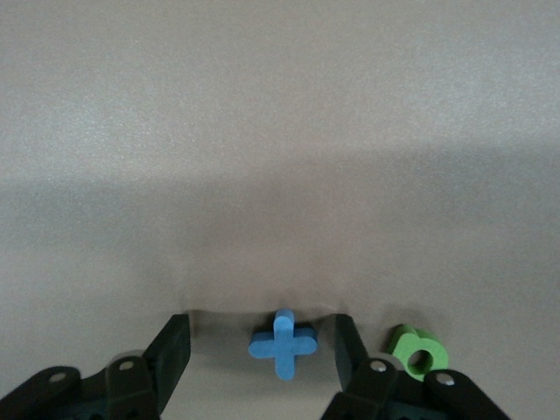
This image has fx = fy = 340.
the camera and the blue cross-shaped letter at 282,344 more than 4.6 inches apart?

Yes

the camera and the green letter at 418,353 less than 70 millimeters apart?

No

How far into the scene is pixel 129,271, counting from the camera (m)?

About 0.153 meters.

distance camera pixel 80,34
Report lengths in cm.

Close to 13.7 centimeters.

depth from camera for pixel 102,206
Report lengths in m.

The camera is 0.149 meters from pixel 102,206.

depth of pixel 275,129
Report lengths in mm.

139 millimeters, roughly.

